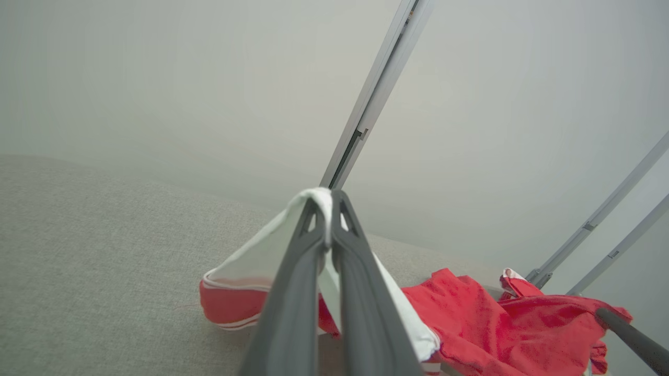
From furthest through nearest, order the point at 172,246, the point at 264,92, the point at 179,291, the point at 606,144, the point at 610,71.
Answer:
the point at 606,144 → the point at 610,71 → the point at 264,92 → the point at 172,246 → the point at 179,291

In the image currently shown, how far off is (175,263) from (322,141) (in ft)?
1.58

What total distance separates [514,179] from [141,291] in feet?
3.31

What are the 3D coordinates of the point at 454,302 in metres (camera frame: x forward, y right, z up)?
(0.371, 0.179, -0.181)

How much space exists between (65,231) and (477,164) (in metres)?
0.93

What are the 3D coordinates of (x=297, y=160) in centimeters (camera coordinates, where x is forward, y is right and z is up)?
(70.7, -10.0, 5.3)

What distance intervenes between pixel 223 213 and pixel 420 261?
0.37 meters

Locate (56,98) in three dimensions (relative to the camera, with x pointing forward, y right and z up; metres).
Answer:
(0.543, -0.625, 0.183)

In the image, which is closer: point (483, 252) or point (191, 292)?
point (191, 292)

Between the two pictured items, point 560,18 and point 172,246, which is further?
point 560,18

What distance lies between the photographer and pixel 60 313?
0.647ft

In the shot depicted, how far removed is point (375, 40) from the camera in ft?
1.97

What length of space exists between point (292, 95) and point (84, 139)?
514 millimetres

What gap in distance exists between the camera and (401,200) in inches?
32.69

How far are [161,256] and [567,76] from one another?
3.427ft

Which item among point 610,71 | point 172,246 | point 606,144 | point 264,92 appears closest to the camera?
point 172,246

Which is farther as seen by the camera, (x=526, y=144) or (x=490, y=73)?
(x=526, y=144)

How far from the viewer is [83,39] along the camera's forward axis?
50.3cm

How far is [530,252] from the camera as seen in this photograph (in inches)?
40.61

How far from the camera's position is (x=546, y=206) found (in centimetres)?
92.4

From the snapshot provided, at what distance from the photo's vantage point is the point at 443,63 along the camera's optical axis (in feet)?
2.13

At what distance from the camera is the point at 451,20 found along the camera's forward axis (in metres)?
0.61

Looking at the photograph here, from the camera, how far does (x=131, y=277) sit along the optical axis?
24.9 cm
